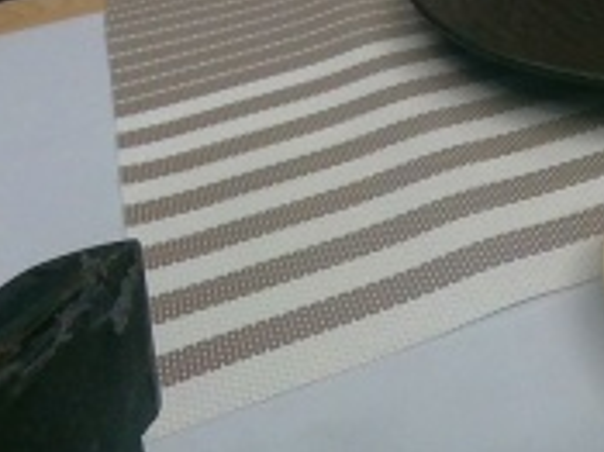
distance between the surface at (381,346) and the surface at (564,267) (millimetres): 54
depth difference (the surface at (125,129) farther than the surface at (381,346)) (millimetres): 103
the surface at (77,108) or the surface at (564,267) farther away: surface at (77,108)
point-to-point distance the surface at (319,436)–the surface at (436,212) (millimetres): 79
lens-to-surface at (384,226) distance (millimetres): 222
